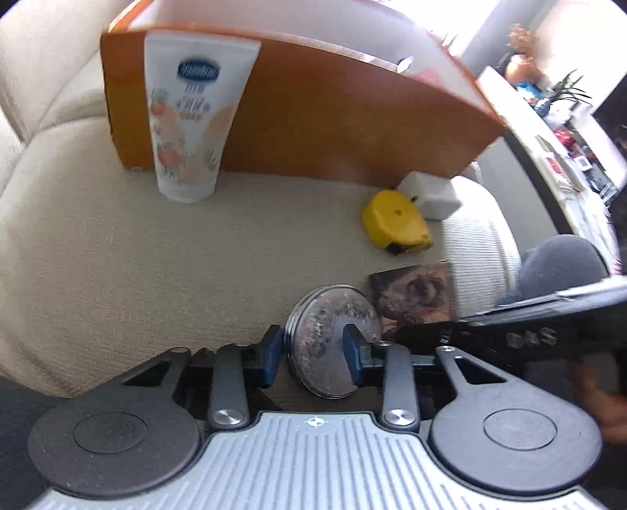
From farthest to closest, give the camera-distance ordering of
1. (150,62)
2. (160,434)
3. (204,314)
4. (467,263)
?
(467,263), (204,314), (150,62), (160,434)

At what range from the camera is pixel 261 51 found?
114 mm

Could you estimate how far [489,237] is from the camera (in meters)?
0.291

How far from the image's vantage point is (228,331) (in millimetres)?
159

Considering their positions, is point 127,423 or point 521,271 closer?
point 127,423

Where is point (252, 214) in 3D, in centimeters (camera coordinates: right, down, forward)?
(-4.6, -3.4, 19.5)

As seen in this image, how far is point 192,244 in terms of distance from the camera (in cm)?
17.1

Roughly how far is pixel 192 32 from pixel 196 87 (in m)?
0.030

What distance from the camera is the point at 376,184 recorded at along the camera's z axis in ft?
0.810

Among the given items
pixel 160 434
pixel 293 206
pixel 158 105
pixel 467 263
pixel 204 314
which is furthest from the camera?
pixel 467 263

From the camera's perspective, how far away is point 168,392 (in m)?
0.065

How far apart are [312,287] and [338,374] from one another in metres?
0.063

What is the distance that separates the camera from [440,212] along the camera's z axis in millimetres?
254

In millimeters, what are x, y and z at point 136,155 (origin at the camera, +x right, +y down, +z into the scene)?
(-131, -78, 167)

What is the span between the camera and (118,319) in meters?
0.136

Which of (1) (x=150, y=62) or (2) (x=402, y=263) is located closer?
(1) (x=150, y=62)

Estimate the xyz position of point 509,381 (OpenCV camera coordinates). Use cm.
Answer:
(5.7, 3.5, 6.8)

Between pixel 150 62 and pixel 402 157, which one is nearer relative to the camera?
pixel 150 62

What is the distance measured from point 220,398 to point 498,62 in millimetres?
2898

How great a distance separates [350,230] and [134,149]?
17.3cm

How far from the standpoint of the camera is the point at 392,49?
0.286 m

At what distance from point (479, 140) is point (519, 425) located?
0.226 meters

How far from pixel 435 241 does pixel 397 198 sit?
0.199ft
